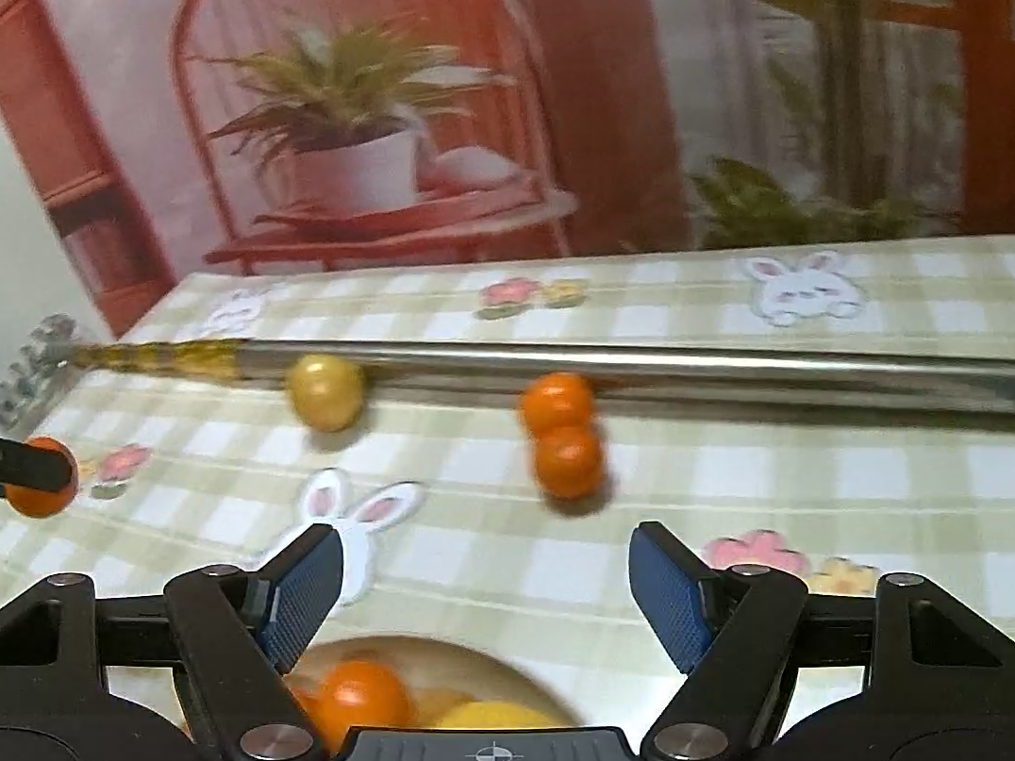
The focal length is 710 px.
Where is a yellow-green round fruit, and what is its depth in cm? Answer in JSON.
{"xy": [326, 389], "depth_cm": 40.0}
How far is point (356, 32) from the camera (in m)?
0.629
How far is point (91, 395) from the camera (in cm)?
55.5
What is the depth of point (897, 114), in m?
0.538
